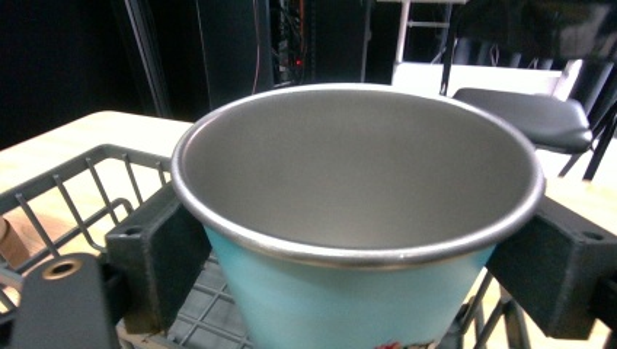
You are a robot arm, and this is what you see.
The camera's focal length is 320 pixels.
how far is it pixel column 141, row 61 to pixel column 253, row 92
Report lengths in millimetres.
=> Straight line: 445mm.
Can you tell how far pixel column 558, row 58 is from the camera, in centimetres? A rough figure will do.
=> Estimated at 74cm.
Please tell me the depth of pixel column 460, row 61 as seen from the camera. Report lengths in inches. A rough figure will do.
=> Pixel column 460, row 61 sits about 70in away.
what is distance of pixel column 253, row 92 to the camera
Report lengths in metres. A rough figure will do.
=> Looks like 1.37m.
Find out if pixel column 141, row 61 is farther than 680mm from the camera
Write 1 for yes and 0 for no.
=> 1
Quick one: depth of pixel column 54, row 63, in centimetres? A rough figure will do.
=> 104cm, roughly.
